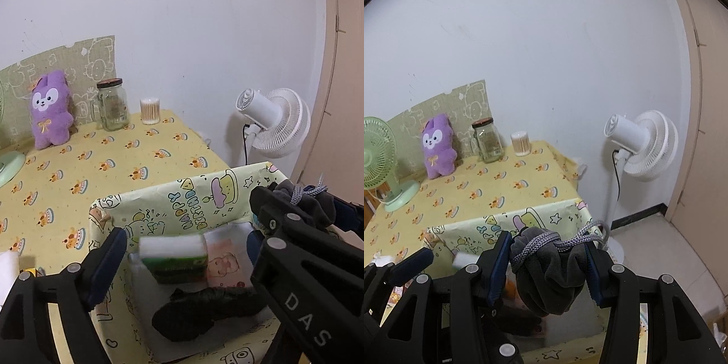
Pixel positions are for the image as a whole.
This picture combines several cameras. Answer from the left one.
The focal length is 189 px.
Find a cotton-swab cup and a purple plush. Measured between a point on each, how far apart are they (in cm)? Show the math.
Cotton-swab cup: pixel (150, 110), depth ~ 49.3 cm
Purple plush: pixel (52, 110), depth ~ 38.4 cm
Difference across the image ~ 25.7 cm
Depth difference = 49.3 - 38.4 = 10.9 cm
Distance = sqrt(difference across the image**2 + depth difference**2) = sqrt(25.7**2 + 10.9**2) = 27.9 cm
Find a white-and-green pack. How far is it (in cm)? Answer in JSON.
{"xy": [175, 257], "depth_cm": 13.3}
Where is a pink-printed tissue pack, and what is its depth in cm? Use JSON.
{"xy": [226, 260], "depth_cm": 18.9}
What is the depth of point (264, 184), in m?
0.207
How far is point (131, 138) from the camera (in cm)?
44.2
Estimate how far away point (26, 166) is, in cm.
36.1
